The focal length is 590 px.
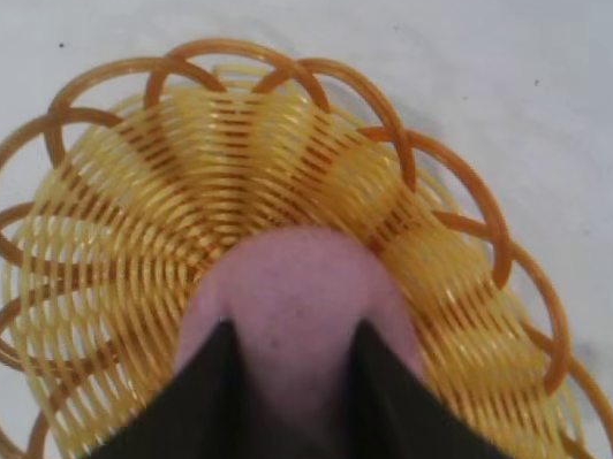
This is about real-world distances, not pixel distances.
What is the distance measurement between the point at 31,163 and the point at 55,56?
0.113 ft

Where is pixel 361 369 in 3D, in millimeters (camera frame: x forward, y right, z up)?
(104, 10, -24)

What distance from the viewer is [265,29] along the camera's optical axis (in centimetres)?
18.0

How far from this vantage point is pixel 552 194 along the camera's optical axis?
183 mm

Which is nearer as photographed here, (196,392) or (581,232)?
(196,392)

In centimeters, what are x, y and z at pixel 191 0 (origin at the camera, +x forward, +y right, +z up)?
(18.1, -3.5, 7.1)

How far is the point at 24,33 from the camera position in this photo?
7.30 inches

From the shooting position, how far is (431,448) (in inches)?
3.09

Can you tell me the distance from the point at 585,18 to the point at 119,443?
173mm

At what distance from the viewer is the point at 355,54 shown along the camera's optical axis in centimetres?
17.9

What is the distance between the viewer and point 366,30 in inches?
7.12

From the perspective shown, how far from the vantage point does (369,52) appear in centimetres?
18.0

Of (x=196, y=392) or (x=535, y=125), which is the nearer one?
(x=196, y=392)

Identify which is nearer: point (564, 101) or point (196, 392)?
point (196, 392)

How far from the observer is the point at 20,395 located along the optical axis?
191mm

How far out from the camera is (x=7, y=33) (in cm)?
18.5

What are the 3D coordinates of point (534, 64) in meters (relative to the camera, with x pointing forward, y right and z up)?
(0.180, 0.069, 0.050)

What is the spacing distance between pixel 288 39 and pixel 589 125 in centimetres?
9.5

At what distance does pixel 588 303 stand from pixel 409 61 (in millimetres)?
93

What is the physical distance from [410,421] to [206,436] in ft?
0.094

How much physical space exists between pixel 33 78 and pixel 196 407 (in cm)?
14.1
